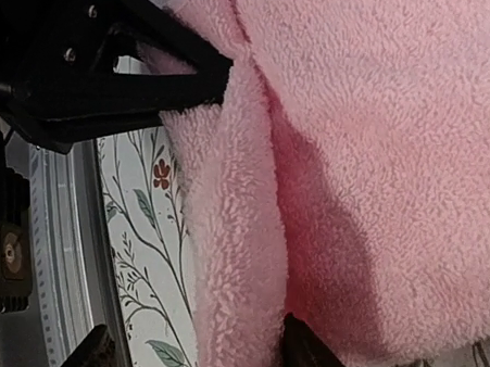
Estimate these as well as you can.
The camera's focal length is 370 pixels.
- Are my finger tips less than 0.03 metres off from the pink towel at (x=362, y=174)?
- no
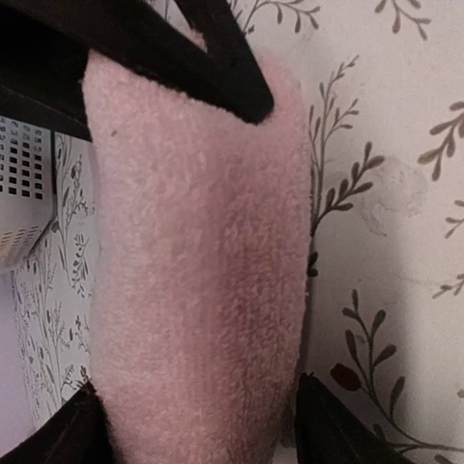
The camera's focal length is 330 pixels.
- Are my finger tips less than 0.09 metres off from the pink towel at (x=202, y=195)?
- yes
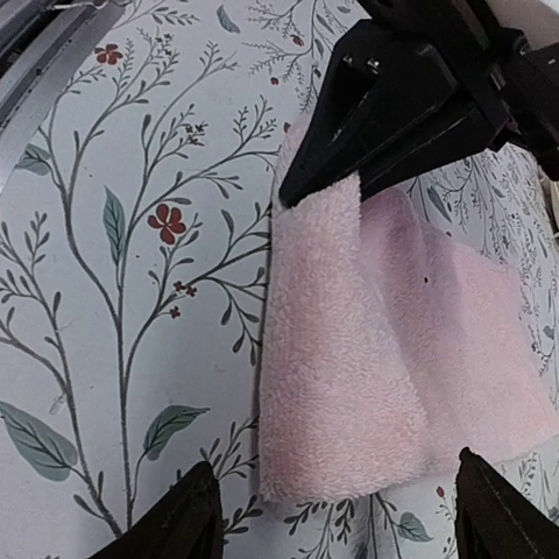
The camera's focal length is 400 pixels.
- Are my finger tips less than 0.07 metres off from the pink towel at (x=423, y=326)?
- no
